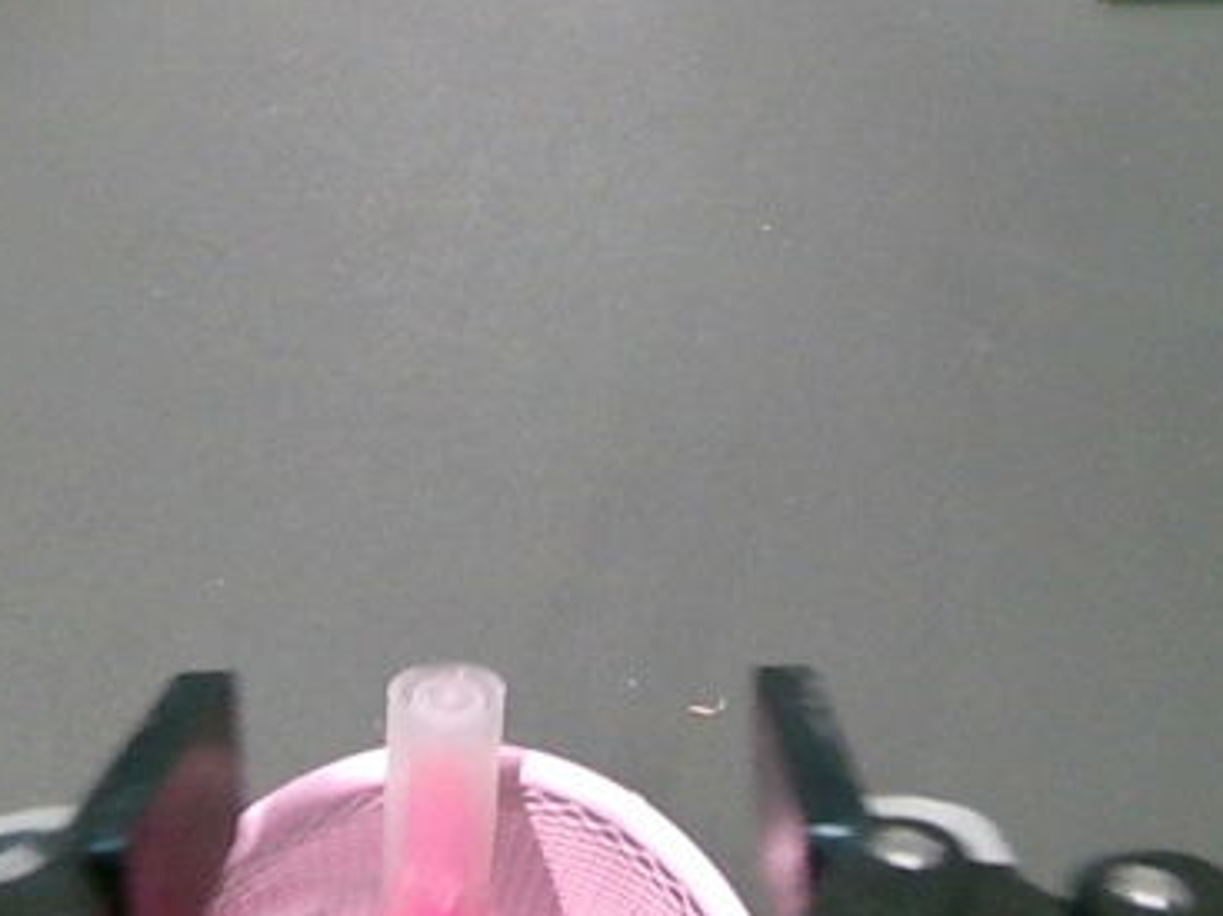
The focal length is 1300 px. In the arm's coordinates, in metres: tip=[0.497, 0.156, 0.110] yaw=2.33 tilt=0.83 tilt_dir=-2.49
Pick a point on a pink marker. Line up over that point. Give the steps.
Pink marker: pixel (431, 901)
Spot straight below the gripper: (492, 832)
Gap right in the picture ≈ -0.008 m
Gap up in the picture ≈ -0.008 m
Picture right, in the arm's axes = (cos(yaw), sin(yaw)) = (cos(2.33), sin(2.33)) = (-0.688, 0.725)
Picture up, in the arm's axes = (-sin(yaw), cos(yaw)) = (-0.725, -0.688)
Move = gap right · picture right + gap up · picture up = -0.008 · (-0.688, 0.725) + (-0.008) · (-0.725, -0.688) = (0.011, 0.000) m
Target = tip + move = (0.497, 0.156) + (0.011, 0.000) = (0.508, 0.156) m
Distance to move = √(0.011² + 0.000²) = 0.011 m
Lined up before the move (within 0.02 m)? 0.011 < 0.02, so yes
